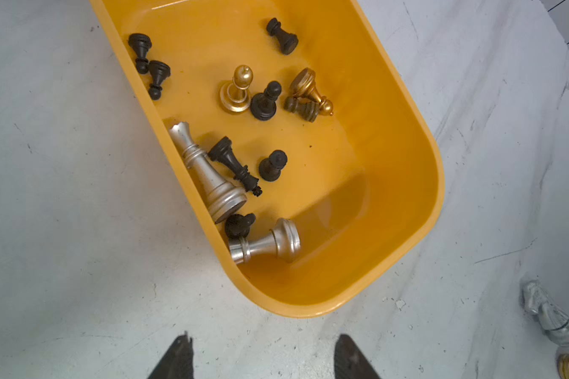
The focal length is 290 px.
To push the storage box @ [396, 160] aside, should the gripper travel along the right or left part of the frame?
right
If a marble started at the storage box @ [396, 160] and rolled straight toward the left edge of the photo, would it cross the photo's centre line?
yes
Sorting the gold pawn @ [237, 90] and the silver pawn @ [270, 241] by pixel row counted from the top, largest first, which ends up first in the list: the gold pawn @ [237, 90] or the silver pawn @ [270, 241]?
the silver pawn
